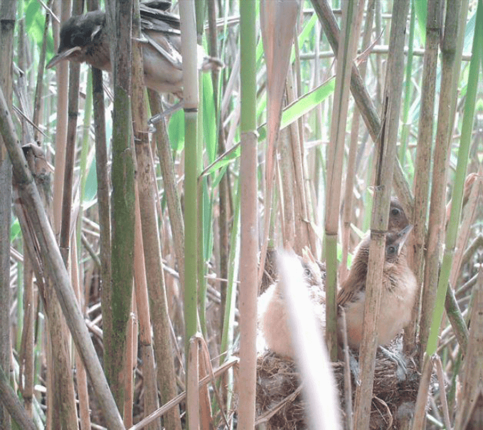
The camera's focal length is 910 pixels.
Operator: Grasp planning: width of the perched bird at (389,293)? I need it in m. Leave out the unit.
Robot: 0.038
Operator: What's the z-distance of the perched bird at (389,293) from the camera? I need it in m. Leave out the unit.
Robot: 0.478
